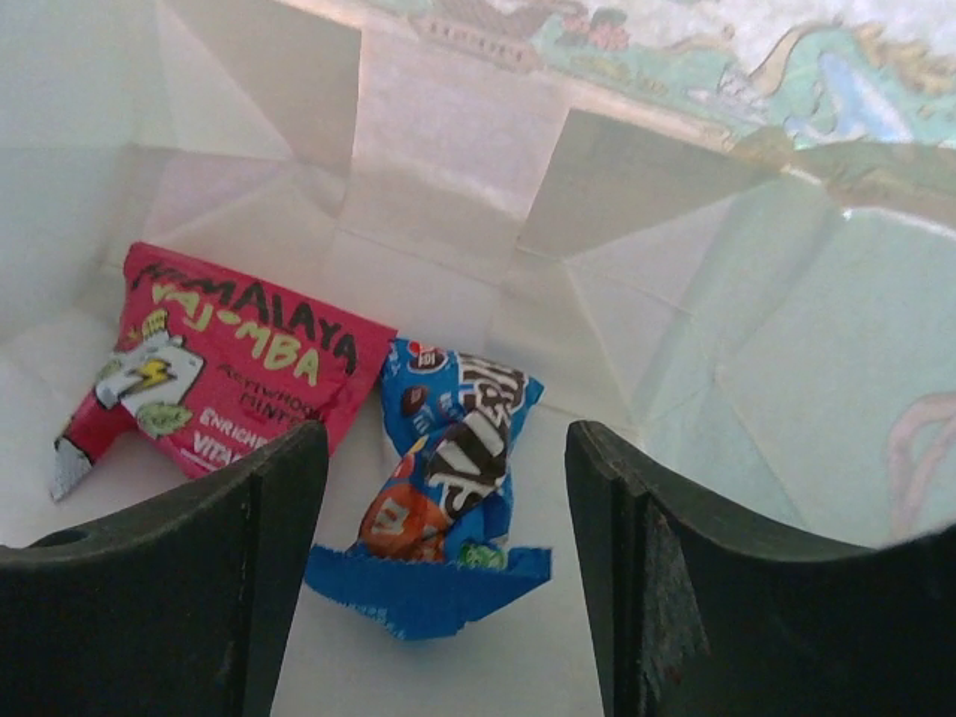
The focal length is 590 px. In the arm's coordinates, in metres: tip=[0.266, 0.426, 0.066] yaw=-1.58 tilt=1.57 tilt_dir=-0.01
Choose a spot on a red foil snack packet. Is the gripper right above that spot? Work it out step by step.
Red foil snack packet: pixel (200, 312)
Where the gripper would land: (404, 513)
Error right in the picture ≈ -0.076 m
Error up in the picture ≈ 0.056 m
Picture right, in the arm's axes = (cos(yaw), sin(yaw)) = (cos(-1.58), sin(-1.58)) = (-0.009, -1.000)
Picture up, in the arm's axes = (-sin(yaw), cos(yaw)) = (1.000, -0.009)
Move = error right × picture right + error up × picture up = -0.076 × (-0.009, -1.000) + 0.056 × (1.000, -0.009) = (0.057, 0.075) m
Target = tip + move = (0.266, 0.426) + (0.057, 0.075) = (0.323, 0.501) m
Distance to move = √(0.057² + 0.075²) = 0.094 m
Lined up (within 0.02 m)? 0.094 ≥ 0.02, so no
